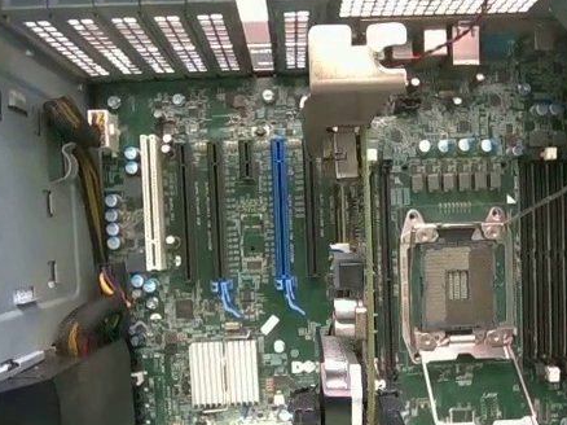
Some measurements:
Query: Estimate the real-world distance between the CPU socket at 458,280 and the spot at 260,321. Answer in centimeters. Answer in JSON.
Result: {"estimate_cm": 13.4}
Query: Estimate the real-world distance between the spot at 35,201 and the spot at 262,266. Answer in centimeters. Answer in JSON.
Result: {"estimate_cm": 13.7}
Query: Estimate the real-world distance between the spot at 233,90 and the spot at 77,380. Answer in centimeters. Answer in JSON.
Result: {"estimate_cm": 19.9}
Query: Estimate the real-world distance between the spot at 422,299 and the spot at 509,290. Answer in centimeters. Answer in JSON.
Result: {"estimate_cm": 5.9}
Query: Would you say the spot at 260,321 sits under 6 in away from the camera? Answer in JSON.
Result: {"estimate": false}
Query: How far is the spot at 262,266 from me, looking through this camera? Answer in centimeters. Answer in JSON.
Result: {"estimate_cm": 33.5}
